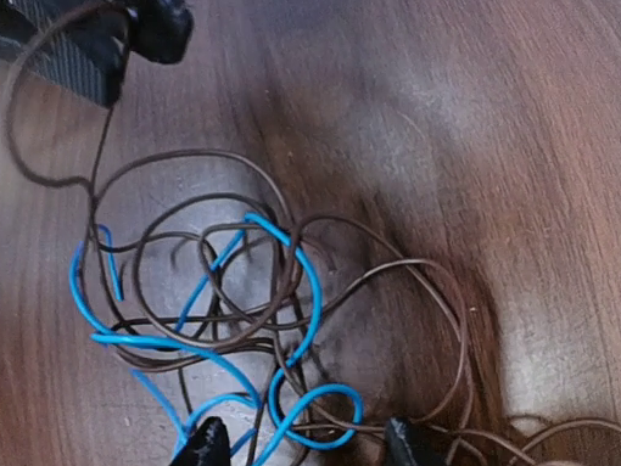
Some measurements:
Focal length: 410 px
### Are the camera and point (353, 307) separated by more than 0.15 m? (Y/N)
N.

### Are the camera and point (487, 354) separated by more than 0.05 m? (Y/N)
Y.

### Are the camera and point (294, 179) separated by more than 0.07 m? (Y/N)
Y.

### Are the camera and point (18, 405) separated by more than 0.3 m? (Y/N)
N.

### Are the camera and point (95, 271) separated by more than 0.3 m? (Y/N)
N.

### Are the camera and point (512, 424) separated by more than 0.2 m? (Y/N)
N.

